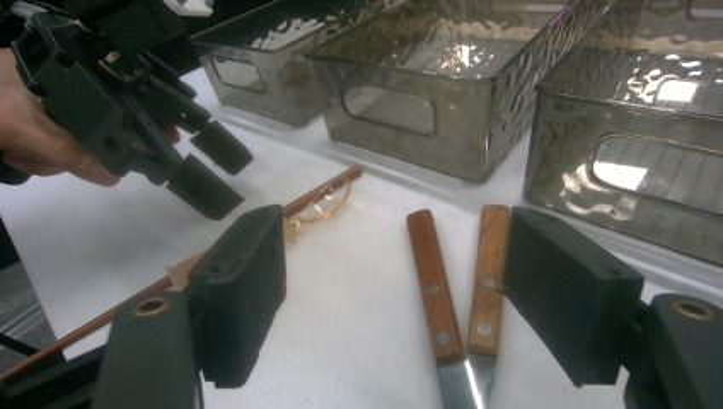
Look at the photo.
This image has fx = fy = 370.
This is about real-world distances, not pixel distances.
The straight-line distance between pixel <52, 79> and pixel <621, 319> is 23cm.
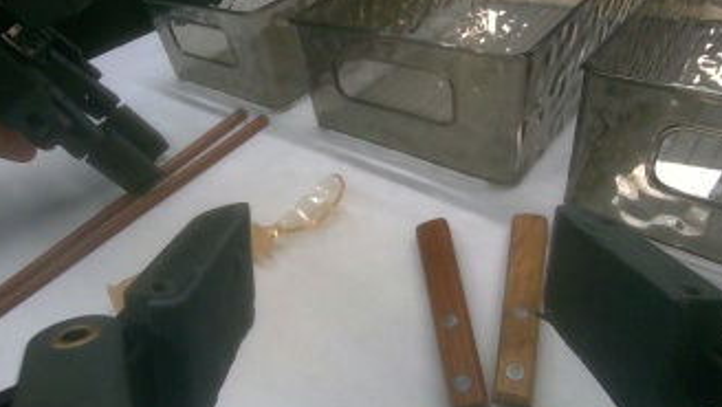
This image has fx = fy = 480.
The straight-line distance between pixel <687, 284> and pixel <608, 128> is 15cm.
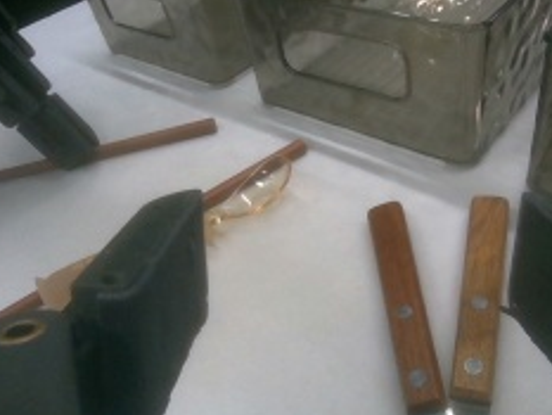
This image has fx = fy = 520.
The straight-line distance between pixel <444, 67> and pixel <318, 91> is 9cm.
